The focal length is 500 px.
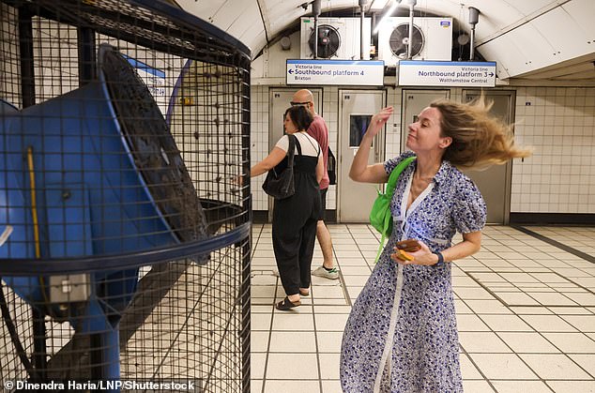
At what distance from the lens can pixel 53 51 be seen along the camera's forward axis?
8.41 ft

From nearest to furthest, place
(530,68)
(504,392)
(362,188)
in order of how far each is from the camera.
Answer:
1. (504,392)
2. (530,68)
3. (362,188)

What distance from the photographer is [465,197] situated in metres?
1.81

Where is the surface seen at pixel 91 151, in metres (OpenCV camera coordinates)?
(-0.43, -0.09, 1.04)

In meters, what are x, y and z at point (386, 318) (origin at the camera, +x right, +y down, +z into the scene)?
(0.34, 0.46, 1.91)

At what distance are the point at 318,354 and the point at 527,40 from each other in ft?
16.5

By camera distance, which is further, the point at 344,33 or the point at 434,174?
the point at 344,33

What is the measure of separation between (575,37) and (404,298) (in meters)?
4.78

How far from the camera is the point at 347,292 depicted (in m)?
4.34

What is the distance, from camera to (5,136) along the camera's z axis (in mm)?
977

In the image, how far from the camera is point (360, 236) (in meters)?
6.91

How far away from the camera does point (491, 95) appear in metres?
7.83

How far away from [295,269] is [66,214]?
9.30 ft

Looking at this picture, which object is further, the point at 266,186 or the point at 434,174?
the point at 266,186

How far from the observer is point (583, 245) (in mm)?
6465

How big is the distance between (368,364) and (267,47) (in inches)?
256

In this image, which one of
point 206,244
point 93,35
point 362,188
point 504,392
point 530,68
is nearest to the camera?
point 206,244

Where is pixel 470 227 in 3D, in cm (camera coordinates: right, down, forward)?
(63, 11, 183)

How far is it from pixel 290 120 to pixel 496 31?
4406mm

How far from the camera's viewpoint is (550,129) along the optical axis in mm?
7855

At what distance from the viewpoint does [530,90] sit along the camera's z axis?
7.78 metres

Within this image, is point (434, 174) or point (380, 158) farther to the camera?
point (380, 158)

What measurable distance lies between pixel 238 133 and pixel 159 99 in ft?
6.79
